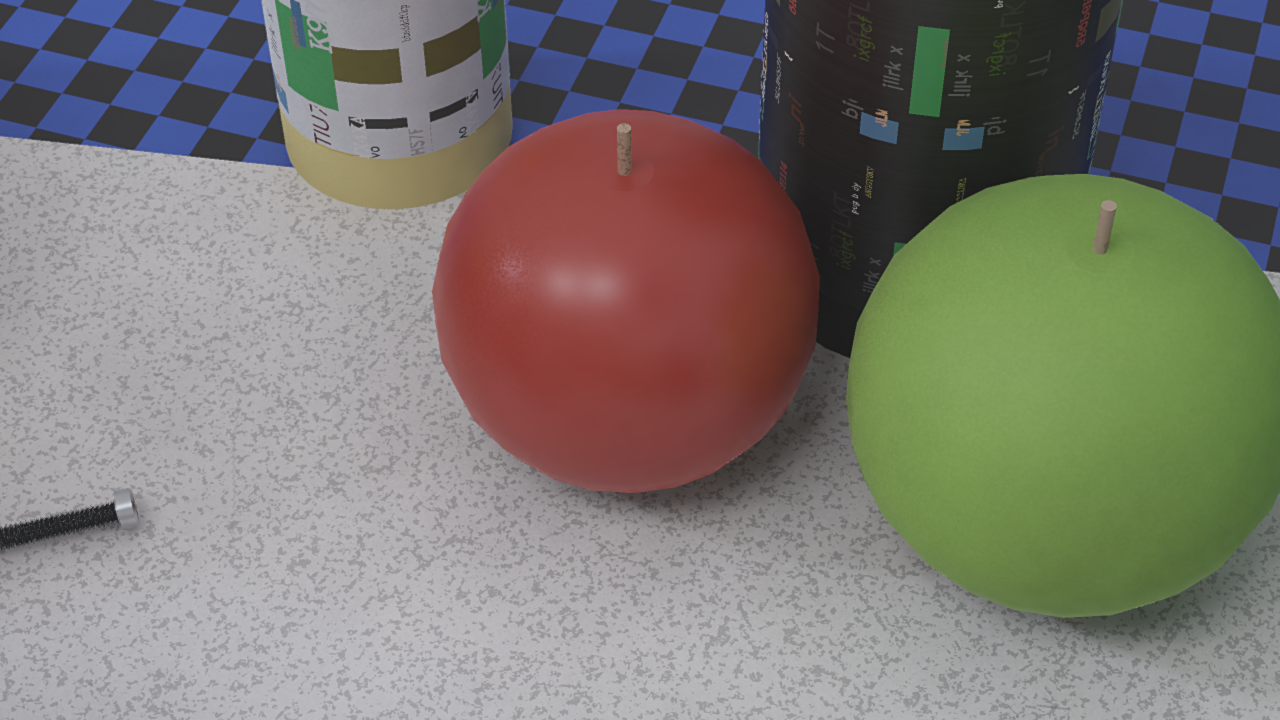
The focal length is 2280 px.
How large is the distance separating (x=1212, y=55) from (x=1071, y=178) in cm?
14.4

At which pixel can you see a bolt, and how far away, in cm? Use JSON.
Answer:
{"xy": [72, 521], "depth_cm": 43.0}

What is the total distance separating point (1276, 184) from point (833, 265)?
0.378 ft

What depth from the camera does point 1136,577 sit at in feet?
1.259

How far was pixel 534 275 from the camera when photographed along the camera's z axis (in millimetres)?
397

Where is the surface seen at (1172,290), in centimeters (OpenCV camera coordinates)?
(8.8, -1.1, 37.7)

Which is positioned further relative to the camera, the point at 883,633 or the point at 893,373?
the point at 883,633

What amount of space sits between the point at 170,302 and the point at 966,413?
0.182 m

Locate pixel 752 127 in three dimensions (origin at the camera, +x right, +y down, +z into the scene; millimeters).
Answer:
(25, -52, 512)

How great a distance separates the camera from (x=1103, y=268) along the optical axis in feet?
1.240

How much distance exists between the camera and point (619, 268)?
1.294 ft

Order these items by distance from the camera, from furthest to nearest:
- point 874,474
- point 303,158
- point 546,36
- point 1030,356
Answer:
point 546,36, point 303,158, point 874,474, point 1030,356

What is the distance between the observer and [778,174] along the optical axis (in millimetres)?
447

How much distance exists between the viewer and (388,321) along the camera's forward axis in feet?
1.547

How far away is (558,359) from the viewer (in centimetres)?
39.7

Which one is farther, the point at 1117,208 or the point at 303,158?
the point at 303,158

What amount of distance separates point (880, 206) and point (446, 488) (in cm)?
9.9

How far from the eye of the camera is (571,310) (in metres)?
0.395
